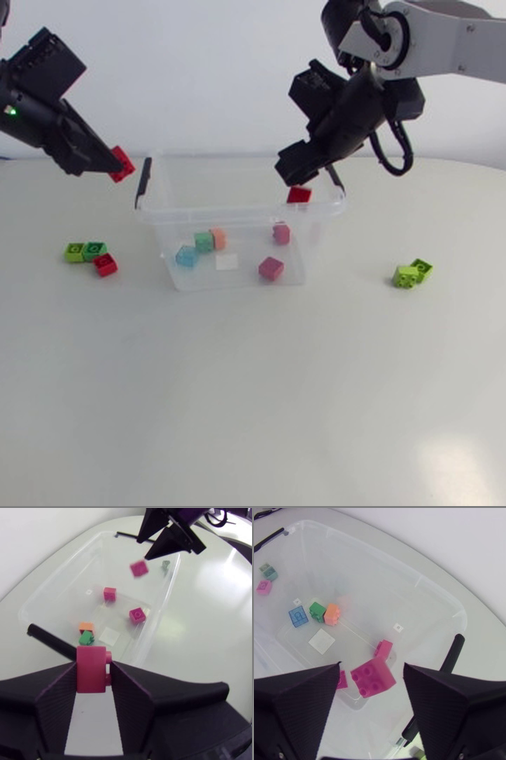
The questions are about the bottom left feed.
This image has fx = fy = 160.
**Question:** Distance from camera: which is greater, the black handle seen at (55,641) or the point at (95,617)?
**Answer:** Farther: the point at (95,617)

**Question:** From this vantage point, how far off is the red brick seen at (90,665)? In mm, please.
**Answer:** It's roughly 100 mm from the lens.

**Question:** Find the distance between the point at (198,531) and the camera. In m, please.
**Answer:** I'd estimate 0.722 m.

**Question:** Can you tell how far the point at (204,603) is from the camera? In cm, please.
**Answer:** Estimated at 45.7 cm.

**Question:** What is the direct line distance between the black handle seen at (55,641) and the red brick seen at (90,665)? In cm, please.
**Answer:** Straight line: 9.7 cm.

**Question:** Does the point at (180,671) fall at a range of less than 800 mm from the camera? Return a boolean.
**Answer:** True

